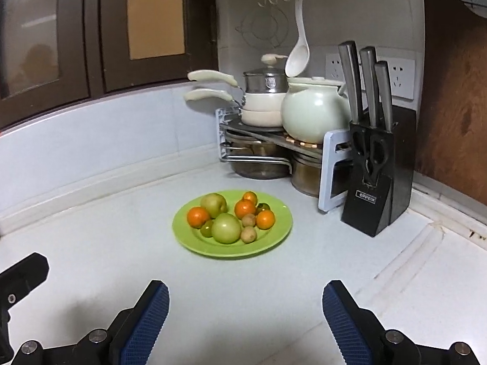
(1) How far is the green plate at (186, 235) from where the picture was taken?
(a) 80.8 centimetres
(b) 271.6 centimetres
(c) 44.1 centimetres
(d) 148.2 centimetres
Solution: c
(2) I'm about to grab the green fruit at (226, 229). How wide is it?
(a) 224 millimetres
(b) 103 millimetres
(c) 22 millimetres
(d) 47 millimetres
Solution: d
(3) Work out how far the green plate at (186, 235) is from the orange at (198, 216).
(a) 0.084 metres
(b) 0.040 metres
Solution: b
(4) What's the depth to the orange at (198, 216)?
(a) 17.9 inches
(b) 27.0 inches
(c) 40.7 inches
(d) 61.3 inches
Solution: a
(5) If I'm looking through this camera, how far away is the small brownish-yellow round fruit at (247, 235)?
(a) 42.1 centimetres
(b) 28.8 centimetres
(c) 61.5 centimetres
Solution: a
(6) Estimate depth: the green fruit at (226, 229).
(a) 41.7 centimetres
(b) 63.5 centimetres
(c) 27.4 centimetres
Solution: a
